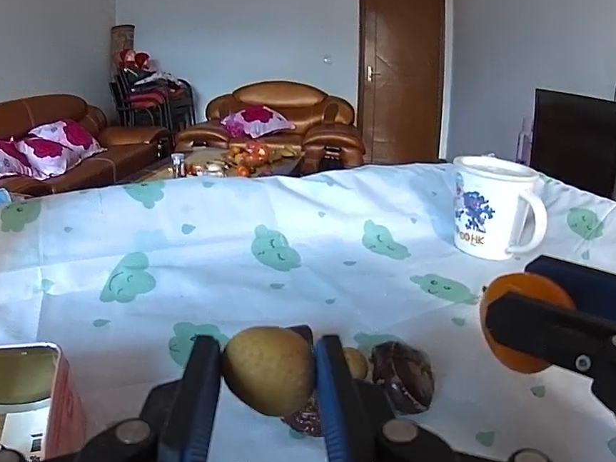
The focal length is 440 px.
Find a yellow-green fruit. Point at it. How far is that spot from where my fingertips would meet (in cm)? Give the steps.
Where the fingertips would meet: at (266, 352), depth ≈ 13.1 cm
Yellow-green fruit: at (269, 370), depth ≈ 10.9 cm
Forward = object depth − fingertip depth = 10.9 − 13.1 = -2.2 cm
Right of the fingertips ≈ 0.1 cm
Down from the fingertips ≈ -0.1 cm
Straight-line distance = √(forward² + right² + down²) = √((-2.2)² + 0.1² + (-0.1)²) = 2.2 cm
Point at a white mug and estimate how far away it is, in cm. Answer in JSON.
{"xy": [495, 199], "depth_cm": 40.0}
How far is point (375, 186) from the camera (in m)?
0.503
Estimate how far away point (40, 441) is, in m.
0.194
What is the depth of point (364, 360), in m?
0.244
